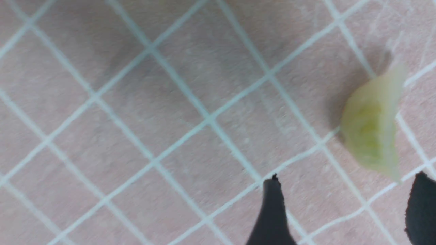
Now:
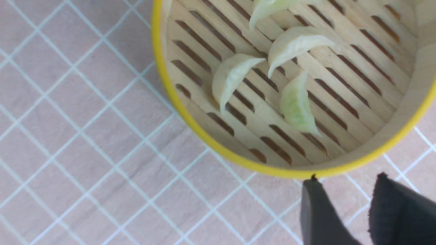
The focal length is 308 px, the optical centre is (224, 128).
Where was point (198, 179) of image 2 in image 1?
out of view
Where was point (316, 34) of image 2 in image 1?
out of view
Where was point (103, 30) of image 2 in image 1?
out of view
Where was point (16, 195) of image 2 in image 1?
out of view
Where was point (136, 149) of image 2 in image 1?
out of view
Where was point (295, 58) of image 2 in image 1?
out of view
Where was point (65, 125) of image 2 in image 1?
out of view
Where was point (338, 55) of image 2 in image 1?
out of view
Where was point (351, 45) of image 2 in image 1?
out of view
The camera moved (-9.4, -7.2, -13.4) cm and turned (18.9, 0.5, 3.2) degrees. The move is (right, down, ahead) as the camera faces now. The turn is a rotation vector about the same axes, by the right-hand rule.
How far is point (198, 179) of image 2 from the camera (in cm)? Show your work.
In image 1: out of view, so can't triangulate
Estimated depth ≈ 30.1 cm
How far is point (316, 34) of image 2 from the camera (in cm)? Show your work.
In image 1: out of view, so can't triangulate
Estimated depth ≈ 25.8 cm
